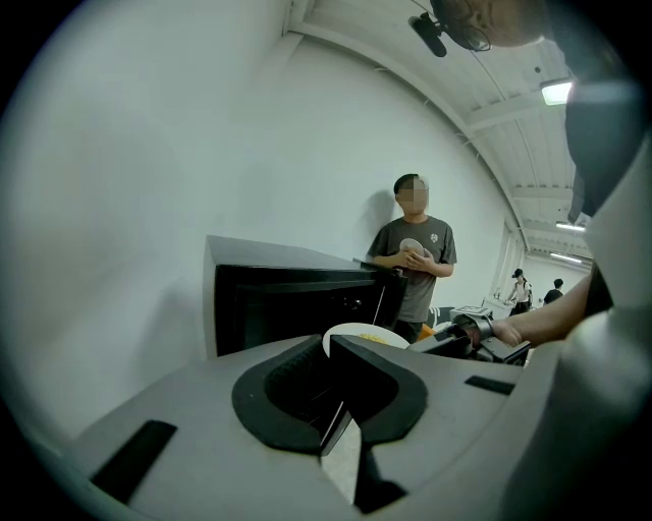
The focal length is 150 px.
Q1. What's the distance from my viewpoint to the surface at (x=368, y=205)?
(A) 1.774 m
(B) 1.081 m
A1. (B) 1.081 m

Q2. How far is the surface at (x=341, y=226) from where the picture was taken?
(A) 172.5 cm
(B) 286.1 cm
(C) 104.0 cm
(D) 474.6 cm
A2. (C) 104.0 cm

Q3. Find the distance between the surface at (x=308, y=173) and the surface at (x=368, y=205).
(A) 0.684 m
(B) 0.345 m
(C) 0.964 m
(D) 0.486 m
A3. (D) 0.486 m

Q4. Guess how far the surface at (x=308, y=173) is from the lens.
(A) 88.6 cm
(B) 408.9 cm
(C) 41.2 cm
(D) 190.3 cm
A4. (A) 88.6 cm

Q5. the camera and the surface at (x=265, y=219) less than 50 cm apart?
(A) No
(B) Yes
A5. (A) No

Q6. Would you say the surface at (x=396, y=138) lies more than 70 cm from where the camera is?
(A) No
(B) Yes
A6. (B) Yes

